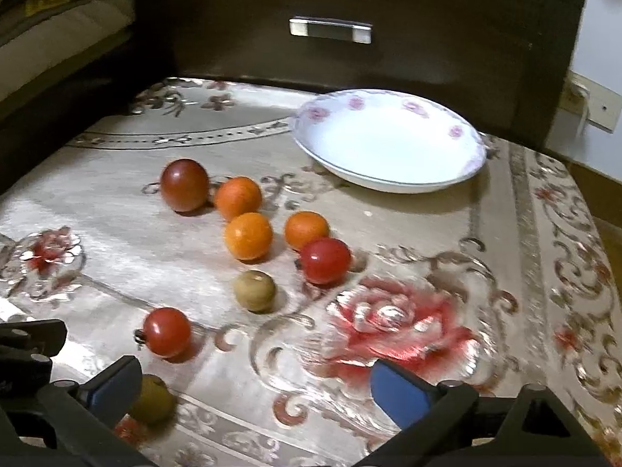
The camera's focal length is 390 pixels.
**Question:** Which vertical edge of the picture, left or right, is furthest from the dark red tomato at pixel 184,186?
**Answer:** right

**Question:** Working up from the photo's lower edge, would the greenish fruit at pixel 255,291 be met sooner than the dark red tomato at pixel 184,186?
**Answer:** yes

**Question:** Which vertical edge of the picture, left or right, is nearest to the dark red tomato at pixel 184,186?
**Answer:** left

